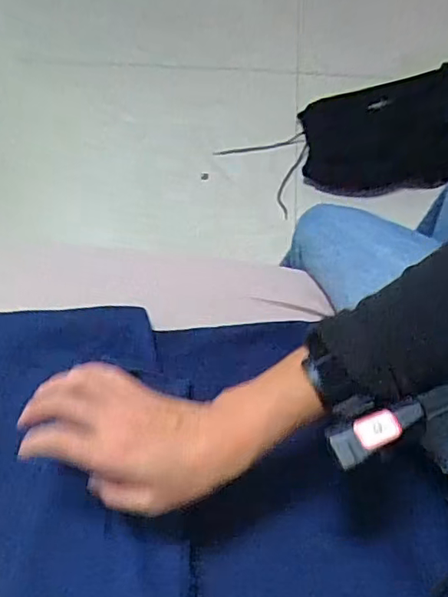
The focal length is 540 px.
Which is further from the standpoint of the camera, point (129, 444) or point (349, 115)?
point (349, 115)

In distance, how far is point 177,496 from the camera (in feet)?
1.19

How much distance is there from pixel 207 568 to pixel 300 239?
374mm

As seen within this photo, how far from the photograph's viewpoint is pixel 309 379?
0.37 metres

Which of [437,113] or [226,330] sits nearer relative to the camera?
[226,330]

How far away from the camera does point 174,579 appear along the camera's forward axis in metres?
0.41

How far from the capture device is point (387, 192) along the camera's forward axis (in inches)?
54.12

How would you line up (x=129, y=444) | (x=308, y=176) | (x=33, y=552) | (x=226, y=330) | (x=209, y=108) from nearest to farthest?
(x=129, y=444), (x=33, y=552), (x=226, y=330), (x=308, y=176), (x=209, y=108)

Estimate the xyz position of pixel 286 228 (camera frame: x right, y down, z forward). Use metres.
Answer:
(0.146, -0.155, 1.331)

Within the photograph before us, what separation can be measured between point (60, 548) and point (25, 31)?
129.5 centimetres

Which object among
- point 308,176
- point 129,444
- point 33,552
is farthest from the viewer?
point 308,176

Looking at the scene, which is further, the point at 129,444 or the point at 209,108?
the point at 209,108

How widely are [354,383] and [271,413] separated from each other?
0.06 metres

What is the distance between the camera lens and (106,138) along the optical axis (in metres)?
1.47

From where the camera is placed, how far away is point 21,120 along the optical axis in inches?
60.52

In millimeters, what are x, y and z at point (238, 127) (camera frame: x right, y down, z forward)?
(37, -464, 1620)

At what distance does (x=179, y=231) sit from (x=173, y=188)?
0.344 ft

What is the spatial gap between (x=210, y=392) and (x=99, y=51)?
47.60 inches

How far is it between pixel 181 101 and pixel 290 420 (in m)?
1.26

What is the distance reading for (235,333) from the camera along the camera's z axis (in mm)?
535

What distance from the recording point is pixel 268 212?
143.7cm

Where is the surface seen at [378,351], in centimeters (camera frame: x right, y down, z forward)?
(10.6, 3.8, 37.5)

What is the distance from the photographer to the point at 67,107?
1.45 m
